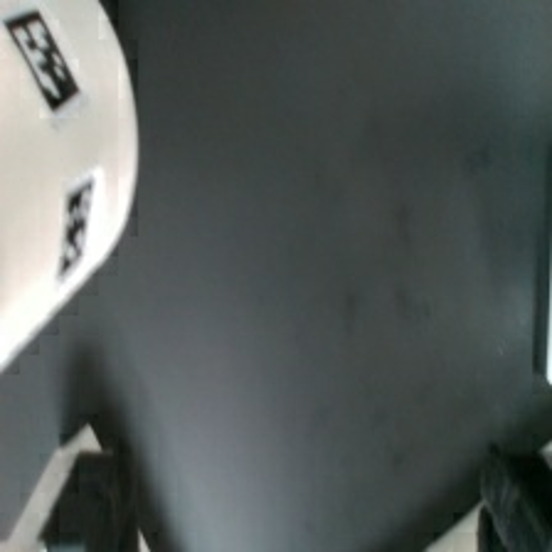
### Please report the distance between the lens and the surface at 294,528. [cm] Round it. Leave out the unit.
25

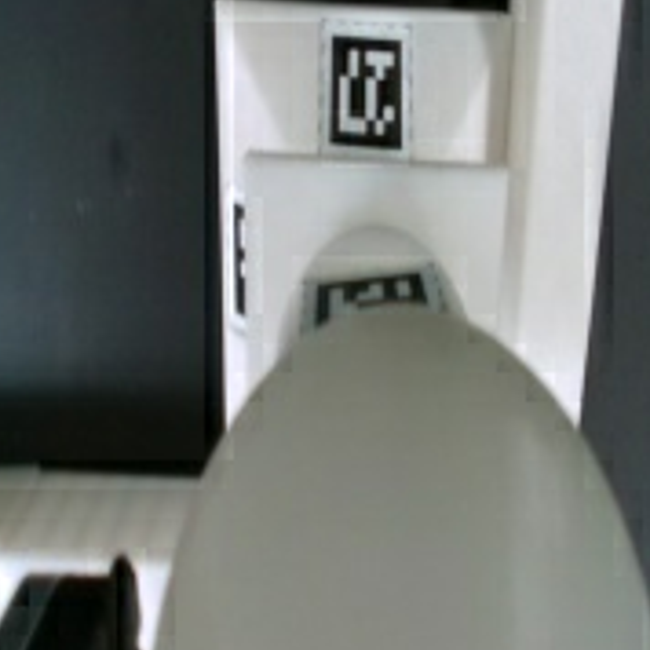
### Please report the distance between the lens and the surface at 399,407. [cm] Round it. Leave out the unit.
7

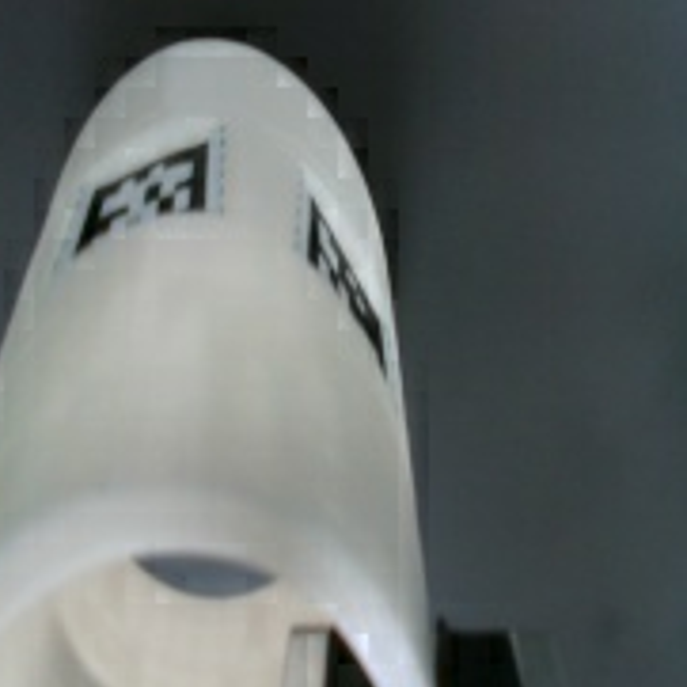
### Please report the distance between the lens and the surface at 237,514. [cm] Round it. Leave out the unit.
7

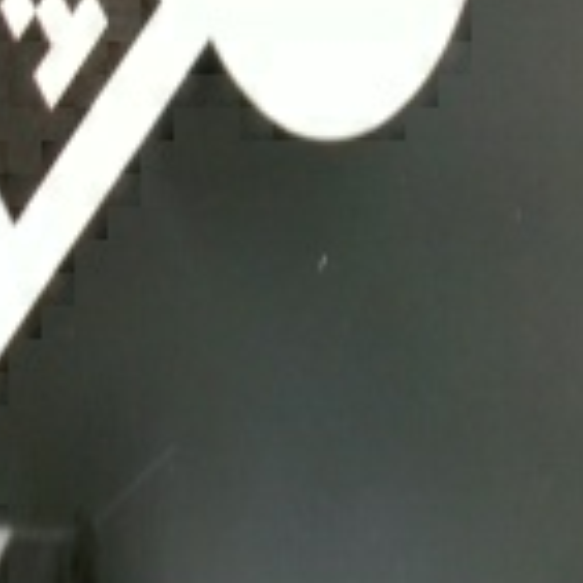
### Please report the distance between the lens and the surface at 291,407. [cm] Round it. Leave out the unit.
17

